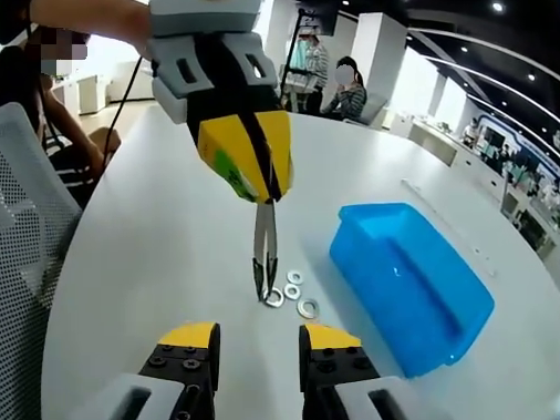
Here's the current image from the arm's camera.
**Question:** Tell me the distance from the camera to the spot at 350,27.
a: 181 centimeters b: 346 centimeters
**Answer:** b

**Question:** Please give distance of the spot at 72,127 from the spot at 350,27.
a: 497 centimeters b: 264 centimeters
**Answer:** a

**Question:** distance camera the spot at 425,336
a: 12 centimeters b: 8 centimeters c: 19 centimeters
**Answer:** a

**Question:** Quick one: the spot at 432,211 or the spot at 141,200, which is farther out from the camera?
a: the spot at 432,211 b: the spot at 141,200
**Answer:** a

